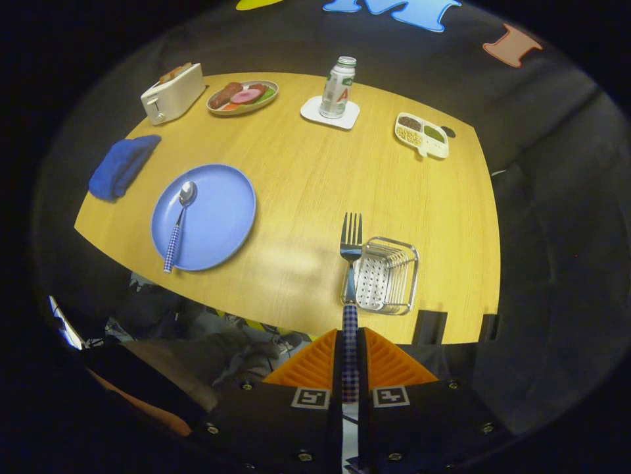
Operator: Am I right that pixel [455, 176] is closer to the camera than pixel [215, 249], or not? Yes or no?
Robot: no
Operator: does the camera sit more than 70 cm from pixel [257, 296]
Yes or no?
Robot: no
Operator: How far is pixel [340, 179] from me, looking through this camera? Tell me briefly.
Robot: 39.0 cm, roughly.
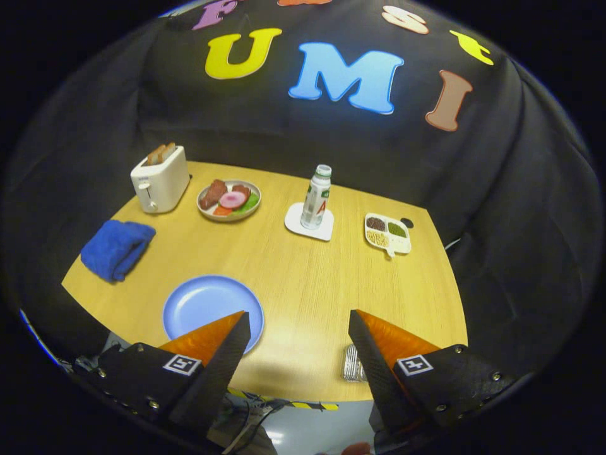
Operator: Am I right that pixel [278, 203] is closer to the camera than the white toaster at [160, 180], or not? Yes or no?
Robot: no
Operator: does the camera sit more than 80 cm from the bottle at [317, 197]
Yes or no?
Robot: no
Operator: How far is the divided white tray at [387, 234] from me, looking through this camera? Tell me briefly.
Robot: 57.5 cm, roughly.
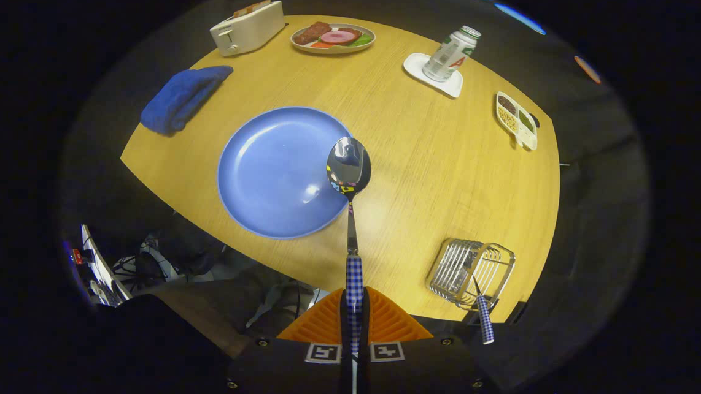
Operator: Am I right that the bare blue plate at [272, 173] is closer to the camera than the white coaster at [417, 66], or not? Yes or no?
Robot: yes
Operator: does the camera sit more than 20 cm from the wooden table at [437, 167]
Yes or no?
Robot: yes
Operator: How far is pixel [256, 244] from me, looking through this camera? Tell me briefly.
Robot: 27.8 cm, roughly.
